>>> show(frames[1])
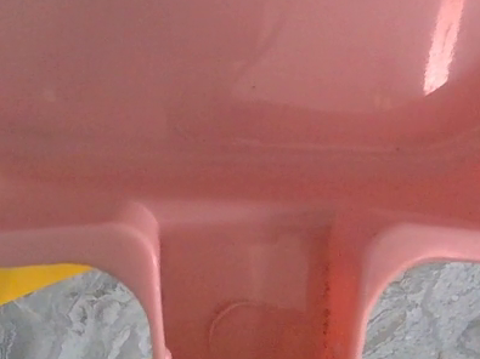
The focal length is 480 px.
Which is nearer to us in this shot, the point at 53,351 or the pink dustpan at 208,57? the pink dustpan at 208,57
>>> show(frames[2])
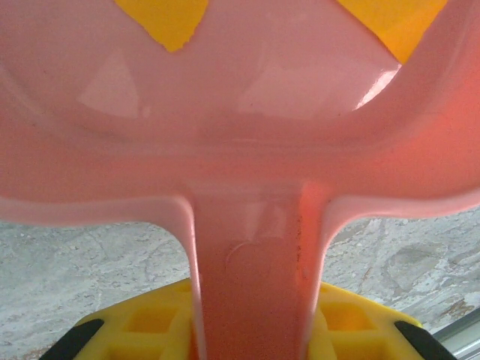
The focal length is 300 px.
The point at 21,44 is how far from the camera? 75 mm
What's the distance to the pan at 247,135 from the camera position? 85 mm
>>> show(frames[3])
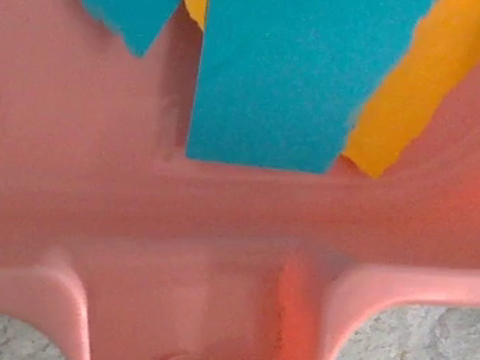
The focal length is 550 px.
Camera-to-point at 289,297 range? 61 mm
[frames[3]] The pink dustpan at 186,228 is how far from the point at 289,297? 18 mm
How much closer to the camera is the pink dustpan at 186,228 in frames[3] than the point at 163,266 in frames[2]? 64 mm
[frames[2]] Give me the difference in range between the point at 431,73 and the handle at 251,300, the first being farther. 21 mm
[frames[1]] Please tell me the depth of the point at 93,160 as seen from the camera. 84 mm
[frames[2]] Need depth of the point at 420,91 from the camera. 82 mm
